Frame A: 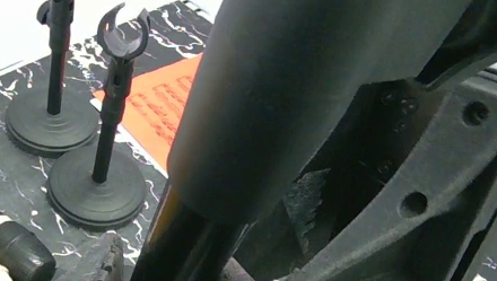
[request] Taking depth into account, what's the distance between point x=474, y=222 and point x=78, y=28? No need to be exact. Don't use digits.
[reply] Twenty-six inches.
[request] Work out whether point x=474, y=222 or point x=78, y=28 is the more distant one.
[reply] Point x=78, y=28.
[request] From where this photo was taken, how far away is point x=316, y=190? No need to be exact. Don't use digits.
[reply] Eight inches.
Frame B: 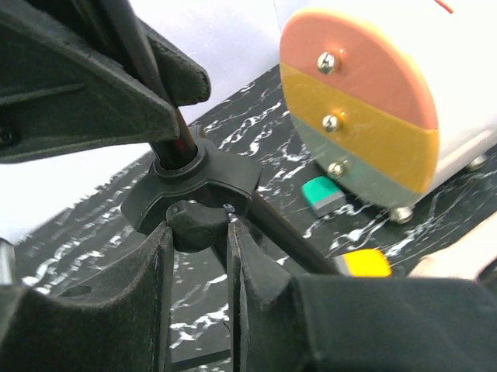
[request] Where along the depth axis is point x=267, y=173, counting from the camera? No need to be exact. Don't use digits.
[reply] Twenty-two inches.
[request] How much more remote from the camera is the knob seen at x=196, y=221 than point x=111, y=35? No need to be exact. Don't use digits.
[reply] One inch.
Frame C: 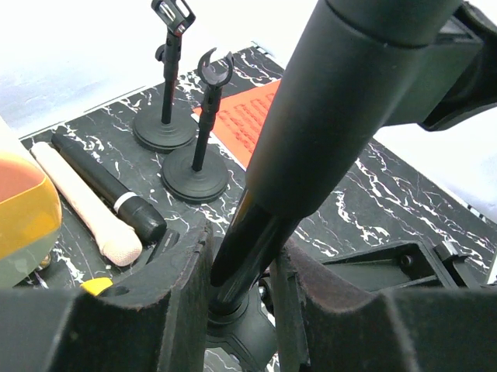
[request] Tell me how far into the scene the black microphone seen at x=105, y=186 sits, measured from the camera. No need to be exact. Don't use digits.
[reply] Nineteen inches.
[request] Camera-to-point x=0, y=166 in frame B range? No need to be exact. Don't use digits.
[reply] Twenty-two inches.
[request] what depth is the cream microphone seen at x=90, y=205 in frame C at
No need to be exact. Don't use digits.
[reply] Eighteen inches.
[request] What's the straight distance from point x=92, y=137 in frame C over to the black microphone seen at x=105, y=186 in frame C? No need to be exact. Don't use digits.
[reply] Five inches.
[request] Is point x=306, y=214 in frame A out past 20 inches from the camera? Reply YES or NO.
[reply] NO.
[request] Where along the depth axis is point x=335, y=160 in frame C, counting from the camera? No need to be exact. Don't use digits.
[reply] Three inches.
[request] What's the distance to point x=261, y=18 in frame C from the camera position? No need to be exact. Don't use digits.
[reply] Thirty-three inches.
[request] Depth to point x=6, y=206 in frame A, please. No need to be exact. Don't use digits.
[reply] Nineteen inches.
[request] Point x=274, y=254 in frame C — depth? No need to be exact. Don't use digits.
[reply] Four inches.
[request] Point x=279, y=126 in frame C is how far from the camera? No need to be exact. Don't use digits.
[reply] Three inches.
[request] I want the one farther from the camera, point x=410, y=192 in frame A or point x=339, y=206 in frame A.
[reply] Point x=339, y=206 in frame A.
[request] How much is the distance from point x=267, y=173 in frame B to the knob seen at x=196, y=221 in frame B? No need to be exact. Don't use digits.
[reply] Seventeen inches.
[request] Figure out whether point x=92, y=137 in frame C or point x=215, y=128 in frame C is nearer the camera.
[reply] Point x=92, y=137 in frame C.
